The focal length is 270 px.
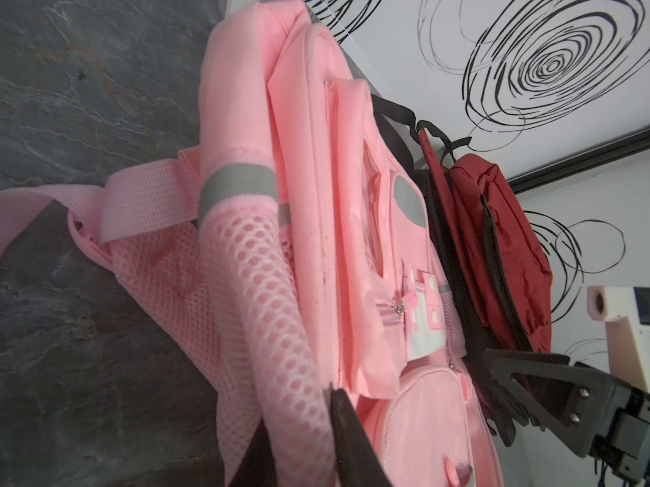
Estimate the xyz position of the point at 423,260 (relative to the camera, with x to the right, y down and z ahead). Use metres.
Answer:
(0.089, 0.015, 0.255)

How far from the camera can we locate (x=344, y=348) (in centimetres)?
12.1

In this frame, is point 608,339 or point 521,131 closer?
point 608,339

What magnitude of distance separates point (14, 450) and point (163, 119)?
17.2 cm

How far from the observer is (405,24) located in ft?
1.49

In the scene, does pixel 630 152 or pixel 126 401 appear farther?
pixel 630 152

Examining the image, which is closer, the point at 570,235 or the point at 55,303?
the point at 55,303

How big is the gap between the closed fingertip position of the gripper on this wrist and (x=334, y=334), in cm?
2.3

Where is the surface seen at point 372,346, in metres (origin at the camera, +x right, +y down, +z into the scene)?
(0.021, 0.044, 0.124)

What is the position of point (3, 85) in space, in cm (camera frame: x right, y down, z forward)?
(-15.3, -7.0, 12.0)

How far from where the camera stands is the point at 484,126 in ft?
2.09

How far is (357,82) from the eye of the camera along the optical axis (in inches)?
5.96

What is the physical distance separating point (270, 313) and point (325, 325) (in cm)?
3.1

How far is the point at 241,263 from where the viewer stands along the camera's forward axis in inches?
2.78

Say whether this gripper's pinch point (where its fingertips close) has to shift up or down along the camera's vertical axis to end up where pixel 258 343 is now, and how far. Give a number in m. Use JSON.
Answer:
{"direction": "up", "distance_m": 0.028}

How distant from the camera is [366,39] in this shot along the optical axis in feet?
1.53

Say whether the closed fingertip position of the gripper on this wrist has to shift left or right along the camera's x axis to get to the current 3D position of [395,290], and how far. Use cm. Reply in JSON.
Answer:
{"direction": "right", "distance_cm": 5.5}

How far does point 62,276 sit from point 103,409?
61mm

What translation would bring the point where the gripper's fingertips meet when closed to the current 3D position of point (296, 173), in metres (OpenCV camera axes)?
(-0.005, -0.077, 0.011)

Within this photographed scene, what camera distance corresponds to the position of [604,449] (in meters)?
0.23

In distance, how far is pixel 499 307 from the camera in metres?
0.34

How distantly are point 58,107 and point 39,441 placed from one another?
0.15 m

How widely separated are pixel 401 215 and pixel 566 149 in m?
0.73

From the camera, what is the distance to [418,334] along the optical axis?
22.1 centimetres

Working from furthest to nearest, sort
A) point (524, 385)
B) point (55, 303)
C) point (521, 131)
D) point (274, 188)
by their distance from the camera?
point (521, 131)
point (524, 385)
point (55, 303)
point (274, 188)

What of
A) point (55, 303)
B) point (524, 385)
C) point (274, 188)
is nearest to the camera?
point (274, 188)

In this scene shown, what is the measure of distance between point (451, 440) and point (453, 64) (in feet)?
1.82
